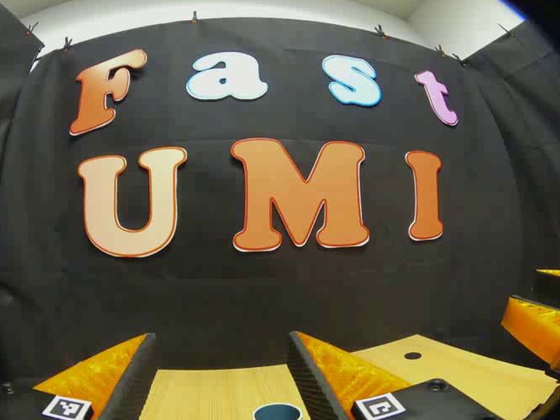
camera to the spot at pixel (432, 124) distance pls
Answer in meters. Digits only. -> 0.811
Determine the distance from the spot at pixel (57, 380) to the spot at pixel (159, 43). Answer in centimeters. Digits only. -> 99.0
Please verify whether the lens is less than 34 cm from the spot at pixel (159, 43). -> no
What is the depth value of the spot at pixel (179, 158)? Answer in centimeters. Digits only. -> 62.9
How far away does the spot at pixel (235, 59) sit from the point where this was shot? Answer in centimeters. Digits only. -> 70.2
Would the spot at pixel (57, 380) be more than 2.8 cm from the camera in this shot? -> yes
